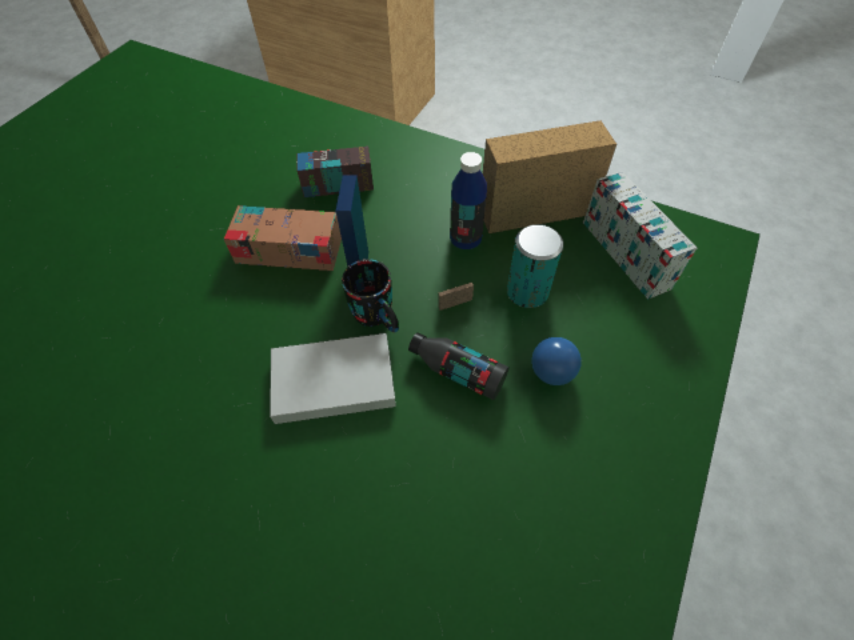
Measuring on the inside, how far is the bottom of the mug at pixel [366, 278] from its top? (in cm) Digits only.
7.8

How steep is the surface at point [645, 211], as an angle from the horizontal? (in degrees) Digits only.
0

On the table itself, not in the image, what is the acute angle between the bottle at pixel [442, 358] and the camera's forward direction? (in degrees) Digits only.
60

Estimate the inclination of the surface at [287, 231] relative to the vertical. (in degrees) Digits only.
90

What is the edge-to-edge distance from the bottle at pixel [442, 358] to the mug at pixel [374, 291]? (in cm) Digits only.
2.4

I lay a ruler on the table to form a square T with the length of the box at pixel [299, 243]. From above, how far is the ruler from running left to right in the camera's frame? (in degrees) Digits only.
83

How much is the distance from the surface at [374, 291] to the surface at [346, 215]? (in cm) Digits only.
15.0

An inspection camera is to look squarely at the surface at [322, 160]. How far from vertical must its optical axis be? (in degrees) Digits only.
1

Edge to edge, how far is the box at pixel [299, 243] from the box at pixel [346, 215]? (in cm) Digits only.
3.1

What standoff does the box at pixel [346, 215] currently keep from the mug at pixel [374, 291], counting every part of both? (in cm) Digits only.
1.5

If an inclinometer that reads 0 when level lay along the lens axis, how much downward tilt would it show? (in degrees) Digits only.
56

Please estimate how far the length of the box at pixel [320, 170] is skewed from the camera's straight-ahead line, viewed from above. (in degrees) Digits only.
83

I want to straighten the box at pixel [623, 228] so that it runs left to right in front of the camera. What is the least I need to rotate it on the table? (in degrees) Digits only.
66

